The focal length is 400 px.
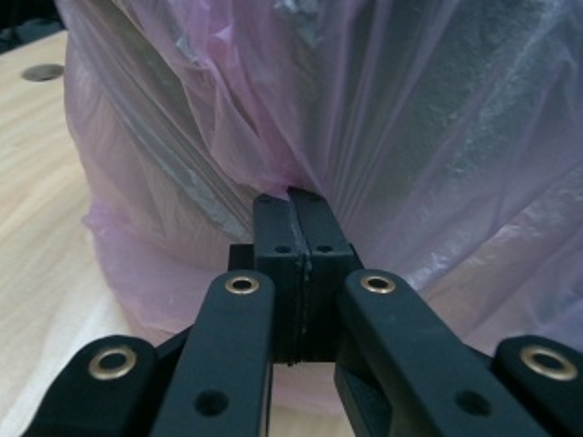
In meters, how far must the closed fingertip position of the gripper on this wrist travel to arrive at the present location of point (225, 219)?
0.046

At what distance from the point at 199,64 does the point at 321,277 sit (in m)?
0.065

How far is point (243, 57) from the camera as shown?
0.330ft

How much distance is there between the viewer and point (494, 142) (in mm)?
127

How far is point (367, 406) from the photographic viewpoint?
73 mm

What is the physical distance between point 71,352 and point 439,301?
0.190 metres

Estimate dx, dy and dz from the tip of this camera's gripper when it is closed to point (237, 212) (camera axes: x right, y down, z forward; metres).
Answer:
(-0.020, -0.004, 0.034)

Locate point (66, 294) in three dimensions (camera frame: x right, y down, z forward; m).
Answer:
(-0.139, 0.047, 0.231)

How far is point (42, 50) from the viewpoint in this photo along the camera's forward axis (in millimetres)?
482

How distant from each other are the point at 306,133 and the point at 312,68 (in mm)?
21

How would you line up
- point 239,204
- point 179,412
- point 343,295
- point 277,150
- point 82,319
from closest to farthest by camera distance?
point 179,412 < point 343,295 < point 277,150 < point 239,204 < point 82,319

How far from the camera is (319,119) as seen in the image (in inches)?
4.44

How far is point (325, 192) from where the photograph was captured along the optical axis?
13.3cm

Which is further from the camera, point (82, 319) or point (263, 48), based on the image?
point (82, 319)

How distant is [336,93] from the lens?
0.107 metres

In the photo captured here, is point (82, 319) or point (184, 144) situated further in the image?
point (82, 319)

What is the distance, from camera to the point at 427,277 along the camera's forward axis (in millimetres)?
155

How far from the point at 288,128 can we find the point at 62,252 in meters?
0.214

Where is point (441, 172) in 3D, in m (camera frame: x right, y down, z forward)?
(0.048, -0.015, 0.132)

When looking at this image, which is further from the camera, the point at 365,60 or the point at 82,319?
the point at 82,319

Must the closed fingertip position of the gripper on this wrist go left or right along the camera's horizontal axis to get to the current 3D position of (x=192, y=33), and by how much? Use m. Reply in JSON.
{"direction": "left", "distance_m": 0.026}

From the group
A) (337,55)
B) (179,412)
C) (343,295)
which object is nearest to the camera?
(179,412)

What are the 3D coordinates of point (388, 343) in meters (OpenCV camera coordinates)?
(0.015, 0.019, 0.062)

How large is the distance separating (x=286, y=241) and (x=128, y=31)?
8.2cm

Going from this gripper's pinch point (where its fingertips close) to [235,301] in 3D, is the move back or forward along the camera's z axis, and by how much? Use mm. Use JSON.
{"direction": "back", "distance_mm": 41}

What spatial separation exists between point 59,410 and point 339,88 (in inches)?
3.68

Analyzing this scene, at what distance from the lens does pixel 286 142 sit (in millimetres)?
118
